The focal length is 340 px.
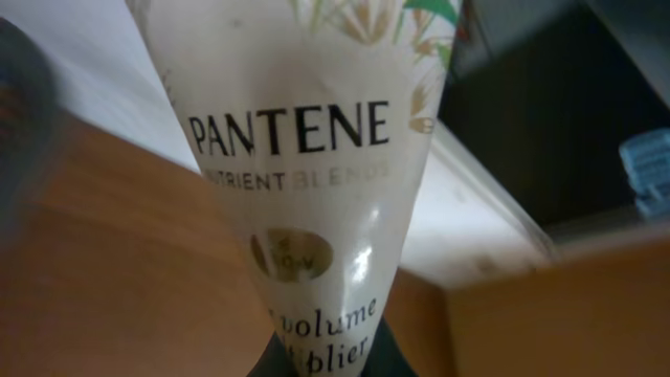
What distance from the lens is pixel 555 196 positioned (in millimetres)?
906

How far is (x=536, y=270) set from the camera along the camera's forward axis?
1078mm

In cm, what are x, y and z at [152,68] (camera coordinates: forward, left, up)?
(46.1, 25.2, 16.5)

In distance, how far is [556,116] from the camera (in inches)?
28.84

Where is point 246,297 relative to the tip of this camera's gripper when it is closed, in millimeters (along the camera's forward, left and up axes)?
(536, 167, -168)

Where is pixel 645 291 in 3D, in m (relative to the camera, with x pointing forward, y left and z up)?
(0.877, -0.805, -0.266)

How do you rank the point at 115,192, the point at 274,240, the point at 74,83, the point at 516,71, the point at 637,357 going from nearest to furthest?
the point at 274,240 < the point at 74,83 < the point at 115,192 < the point at 516,71 < the point at 637,357

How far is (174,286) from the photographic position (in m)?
0.542

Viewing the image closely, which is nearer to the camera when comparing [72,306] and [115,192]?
[72,306]

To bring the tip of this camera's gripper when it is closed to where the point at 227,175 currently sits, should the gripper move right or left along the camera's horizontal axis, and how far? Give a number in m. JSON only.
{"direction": "left", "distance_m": 0.018}

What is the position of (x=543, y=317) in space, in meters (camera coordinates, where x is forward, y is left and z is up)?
(1.010, -0.622, -0.385)

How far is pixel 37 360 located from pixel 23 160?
258 millimetres

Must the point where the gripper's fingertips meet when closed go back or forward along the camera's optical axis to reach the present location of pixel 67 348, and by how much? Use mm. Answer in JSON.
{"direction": "forward", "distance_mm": 323}

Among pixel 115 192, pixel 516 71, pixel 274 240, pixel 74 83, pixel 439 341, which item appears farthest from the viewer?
pixel 439 341

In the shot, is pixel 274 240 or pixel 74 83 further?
pixel 74 83

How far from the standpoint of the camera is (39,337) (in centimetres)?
40.3

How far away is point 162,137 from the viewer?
0.578 m

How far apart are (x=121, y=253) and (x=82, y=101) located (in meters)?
0.237

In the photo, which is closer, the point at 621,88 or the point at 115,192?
the point at 115,192

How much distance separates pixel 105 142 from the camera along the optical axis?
21.39 inches

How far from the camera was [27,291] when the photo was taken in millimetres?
410

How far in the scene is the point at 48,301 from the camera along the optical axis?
0.421 meters

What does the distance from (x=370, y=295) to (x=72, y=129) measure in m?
0.621

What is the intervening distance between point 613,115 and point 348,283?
901 millimetres

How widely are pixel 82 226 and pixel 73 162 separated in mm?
100

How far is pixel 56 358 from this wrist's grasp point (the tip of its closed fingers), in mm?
492

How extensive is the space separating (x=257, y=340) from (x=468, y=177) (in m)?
0.519
